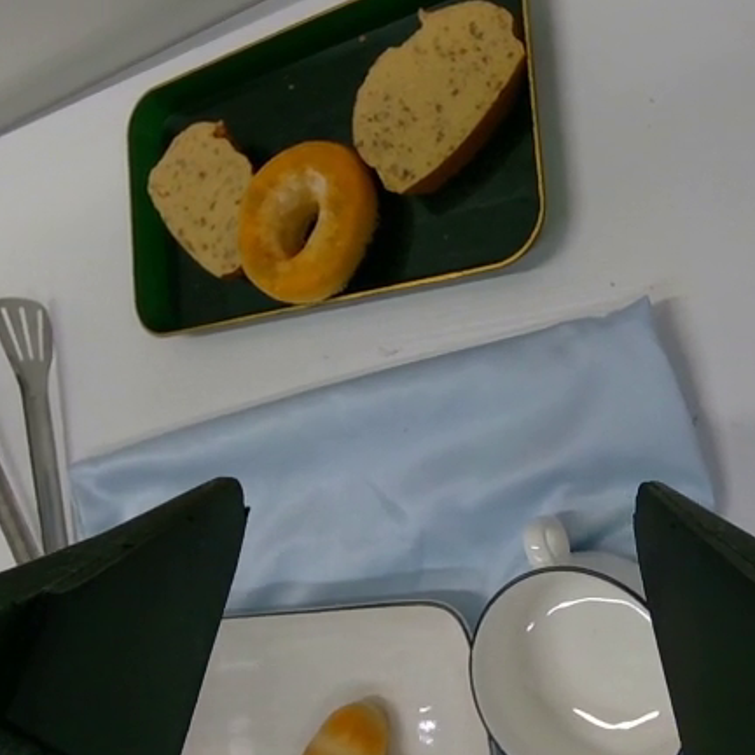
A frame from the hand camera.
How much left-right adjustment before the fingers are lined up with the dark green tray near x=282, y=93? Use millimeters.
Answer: It's 118 millimeters left.
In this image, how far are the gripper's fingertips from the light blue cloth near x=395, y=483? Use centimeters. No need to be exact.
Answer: Looks like 26 centimeters.
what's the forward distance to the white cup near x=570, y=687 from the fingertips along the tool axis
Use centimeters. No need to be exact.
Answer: Looks like 4 centimeters.
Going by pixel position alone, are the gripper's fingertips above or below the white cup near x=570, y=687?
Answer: The gripper's fingertips appear above the white cup near x=570, y=687 in the camera image.
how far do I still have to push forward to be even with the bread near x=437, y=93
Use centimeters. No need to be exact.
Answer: Around 29 centimeters to go.
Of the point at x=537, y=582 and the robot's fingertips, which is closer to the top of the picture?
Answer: The robot's fingertips are nearer the top of the picture than the point at x=537, y=582.
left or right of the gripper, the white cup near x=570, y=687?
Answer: I'd say right.
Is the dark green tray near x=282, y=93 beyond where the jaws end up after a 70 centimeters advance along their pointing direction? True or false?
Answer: false
